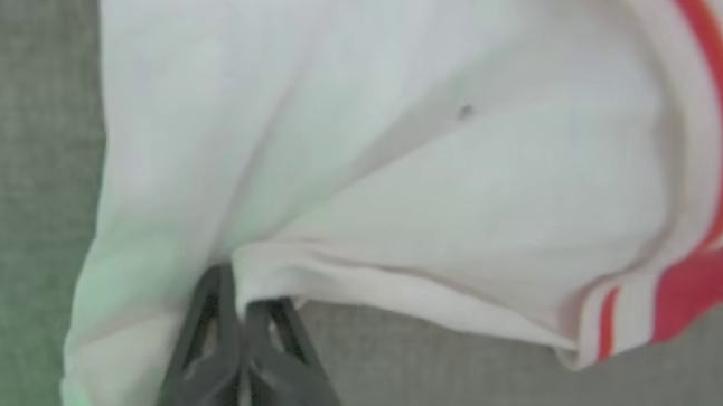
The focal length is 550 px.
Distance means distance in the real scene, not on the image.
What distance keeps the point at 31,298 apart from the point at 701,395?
5.97 inches

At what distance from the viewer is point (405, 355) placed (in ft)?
0.388

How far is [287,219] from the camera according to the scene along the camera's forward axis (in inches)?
4.10

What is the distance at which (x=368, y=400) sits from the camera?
0.119 metres

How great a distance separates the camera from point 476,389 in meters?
0.125

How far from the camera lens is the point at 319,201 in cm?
10.5

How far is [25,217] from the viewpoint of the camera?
90mm

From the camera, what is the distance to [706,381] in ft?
0.475

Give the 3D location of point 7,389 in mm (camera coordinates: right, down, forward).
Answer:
(-69, 37, 97)

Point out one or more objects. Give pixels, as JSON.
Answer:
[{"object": "white sleeve", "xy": [385, 122]}]

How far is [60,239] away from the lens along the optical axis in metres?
0.093

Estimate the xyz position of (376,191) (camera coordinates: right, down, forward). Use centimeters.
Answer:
(0.3, -0.2, 10.6)
